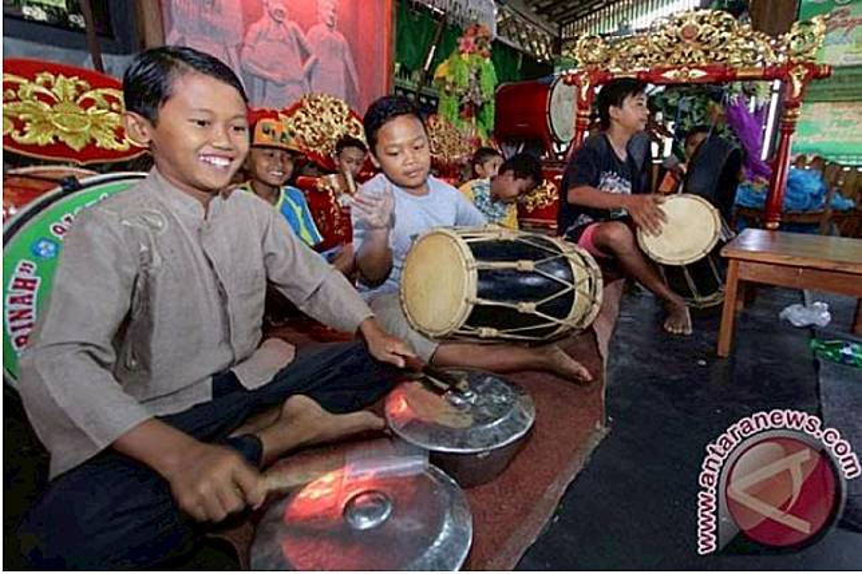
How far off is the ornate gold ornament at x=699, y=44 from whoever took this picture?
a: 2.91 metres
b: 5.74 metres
a
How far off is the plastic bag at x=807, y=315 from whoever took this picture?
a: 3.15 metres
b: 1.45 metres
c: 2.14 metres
c
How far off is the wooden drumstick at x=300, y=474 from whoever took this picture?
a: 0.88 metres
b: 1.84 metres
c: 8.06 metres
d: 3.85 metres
a
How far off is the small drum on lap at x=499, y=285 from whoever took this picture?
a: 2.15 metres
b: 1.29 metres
b
